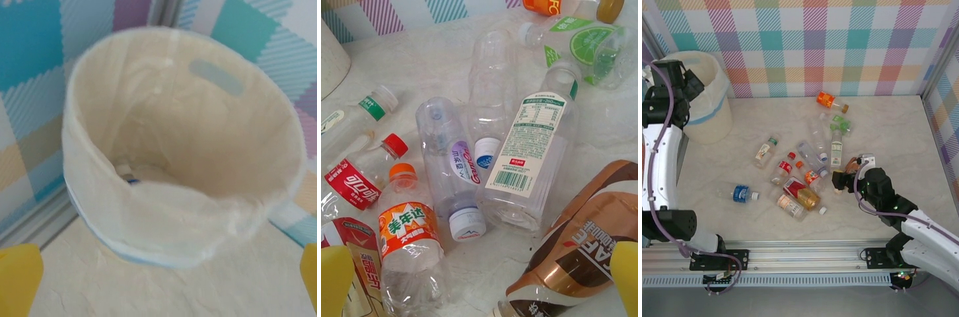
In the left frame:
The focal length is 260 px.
### how wide the bin at (179, 218) is?
approx. 24.3cm

### camera to the bin at (179, 218) distance pls
approx. 20.0cm

